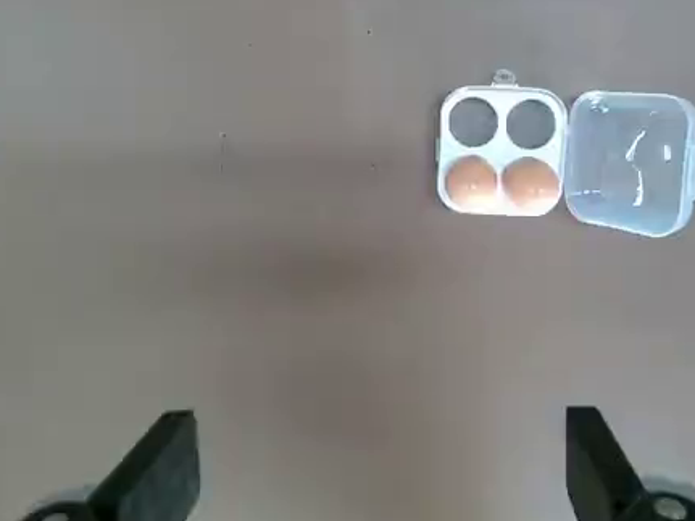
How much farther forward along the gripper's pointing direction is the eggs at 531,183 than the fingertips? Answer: Approx. 14.0 in.
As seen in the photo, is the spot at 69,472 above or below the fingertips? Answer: The spot at 69,472 appears below the fingertips in the photo.
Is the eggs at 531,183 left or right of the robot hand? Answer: Pretty sure it's right.
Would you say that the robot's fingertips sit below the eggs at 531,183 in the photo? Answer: Yes.
